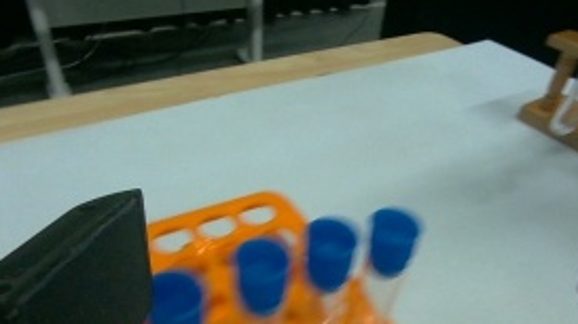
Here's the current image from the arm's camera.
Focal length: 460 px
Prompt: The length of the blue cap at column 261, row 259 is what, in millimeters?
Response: 21

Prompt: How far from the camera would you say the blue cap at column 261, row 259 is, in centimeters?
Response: 12.5

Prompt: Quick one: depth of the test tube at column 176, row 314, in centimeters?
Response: 10.9

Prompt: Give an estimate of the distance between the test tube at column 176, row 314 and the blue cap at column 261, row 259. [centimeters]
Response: 2.7

